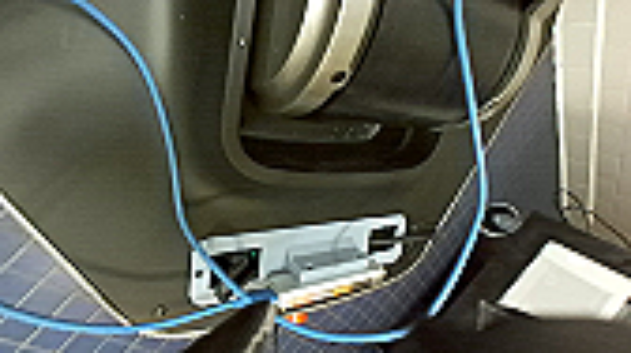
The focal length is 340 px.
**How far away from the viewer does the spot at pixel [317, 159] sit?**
Maybe 27.2 centimeters.

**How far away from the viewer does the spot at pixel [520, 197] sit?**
Maybe 131.3 centimeters.

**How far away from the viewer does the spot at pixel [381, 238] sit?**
Maybe 33.5 centimeters.

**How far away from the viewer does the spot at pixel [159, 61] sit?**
Maybe 18.8 centimeters.

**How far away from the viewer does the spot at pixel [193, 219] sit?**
Maybe 22.3 centimeters.

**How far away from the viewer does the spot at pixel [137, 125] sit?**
Maybe 18.9 centimeters.

